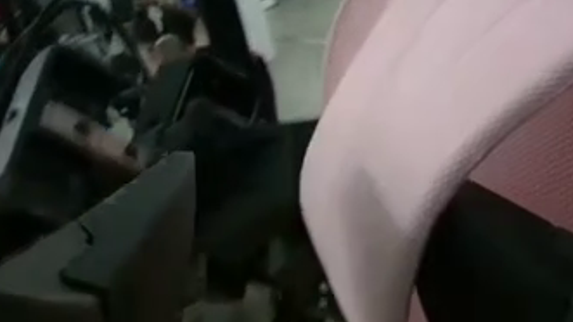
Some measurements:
Question: what's the side-to-side gap from the fingers to the pink slide
Reply in plain English.
Answer: 1 inch to the right.

Question: vertical offset of the pink slide from the tool axis in the gripper frame? Reply in plain English.
Answer: About 1 inch up.

